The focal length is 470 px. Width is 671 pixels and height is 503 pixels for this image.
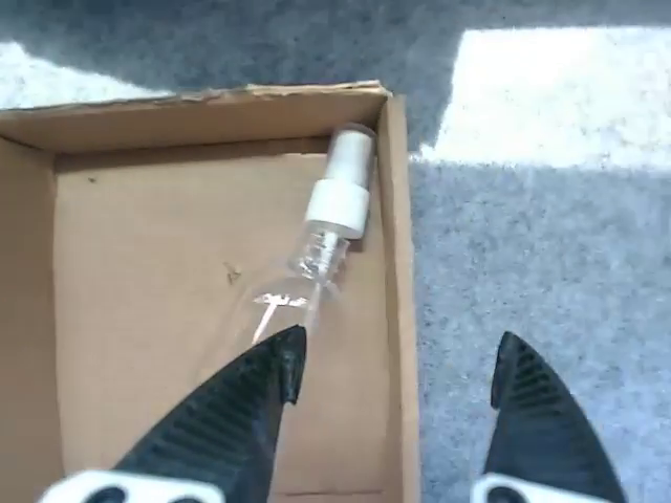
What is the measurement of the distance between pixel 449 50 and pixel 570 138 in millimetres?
60

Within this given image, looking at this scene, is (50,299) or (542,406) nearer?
(542,406)

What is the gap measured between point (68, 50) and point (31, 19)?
2.4 cm

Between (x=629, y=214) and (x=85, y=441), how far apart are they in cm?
24.1

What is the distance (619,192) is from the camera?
186 mm

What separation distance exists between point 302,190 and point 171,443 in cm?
12.5

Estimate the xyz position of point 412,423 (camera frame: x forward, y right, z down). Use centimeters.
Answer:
(15.5, 2.1, 5.6)

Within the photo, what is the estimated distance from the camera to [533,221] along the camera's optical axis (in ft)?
0.620

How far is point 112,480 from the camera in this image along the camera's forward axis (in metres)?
0.072

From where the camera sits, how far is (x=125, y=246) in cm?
19.9

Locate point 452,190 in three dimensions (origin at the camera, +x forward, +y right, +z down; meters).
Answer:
(0.191, 0.042, -0.025)

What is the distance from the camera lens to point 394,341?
0.173 meters

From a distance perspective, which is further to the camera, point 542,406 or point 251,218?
point 251,218

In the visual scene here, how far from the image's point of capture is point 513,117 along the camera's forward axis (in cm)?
18.9

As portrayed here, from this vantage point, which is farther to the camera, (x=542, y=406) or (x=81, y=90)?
(x=81, y=90)

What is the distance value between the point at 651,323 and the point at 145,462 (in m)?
0.186

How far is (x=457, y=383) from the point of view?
0.191 meters

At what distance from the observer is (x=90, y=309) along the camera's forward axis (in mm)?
200

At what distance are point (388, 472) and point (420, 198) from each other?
11.1 cm

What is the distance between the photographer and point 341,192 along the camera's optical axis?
6.90 inches

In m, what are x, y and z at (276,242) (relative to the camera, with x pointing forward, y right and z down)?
(0.195, -0.030, -0.004)
